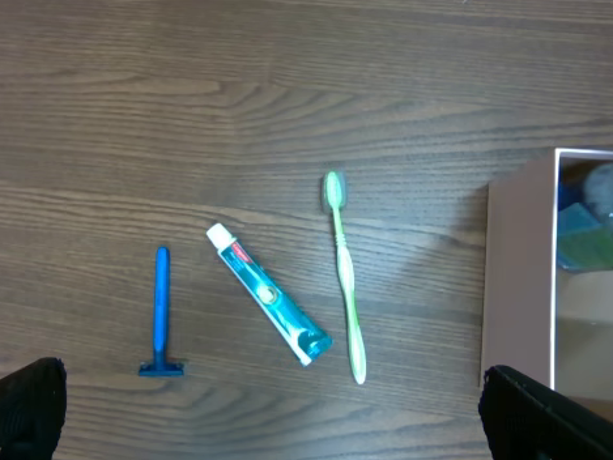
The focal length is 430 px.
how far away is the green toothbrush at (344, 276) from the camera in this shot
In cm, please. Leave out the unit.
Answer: 37.8
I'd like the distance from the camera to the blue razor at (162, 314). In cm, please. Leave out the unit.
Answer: 36.4
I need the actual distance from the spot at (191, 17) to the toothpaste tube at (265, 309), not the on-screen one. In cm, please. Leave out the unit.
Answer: 29.6
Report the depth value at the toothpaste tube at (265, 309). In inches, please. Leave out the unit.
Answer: 14.5
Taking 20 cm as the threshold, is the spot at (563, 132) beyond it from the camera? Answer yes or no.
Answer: yes
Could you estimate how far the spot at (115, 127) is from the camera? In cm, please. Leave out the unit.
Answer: 40.0
